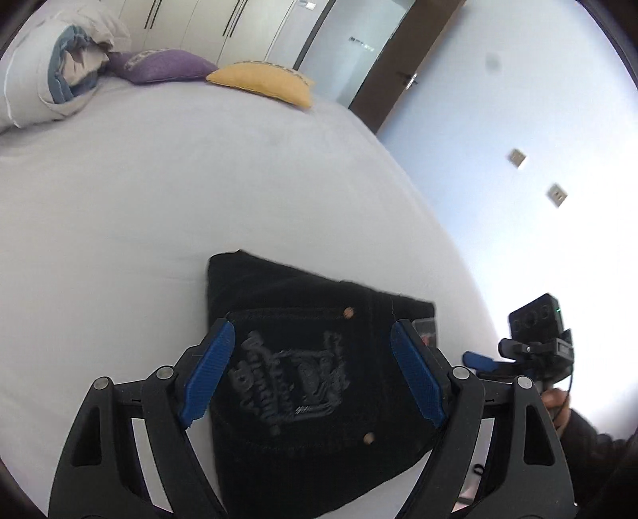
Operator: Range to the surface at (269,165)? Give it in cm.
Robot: 34.4 centimetres
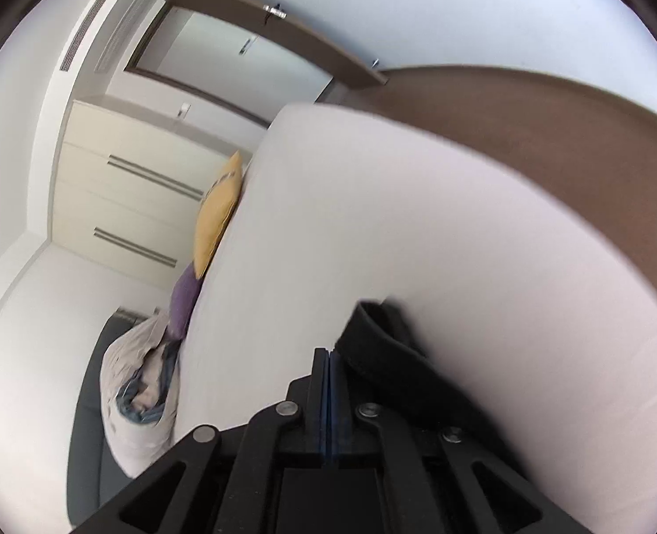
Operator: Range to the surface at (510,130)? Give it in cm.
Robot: 71.0 centimetres
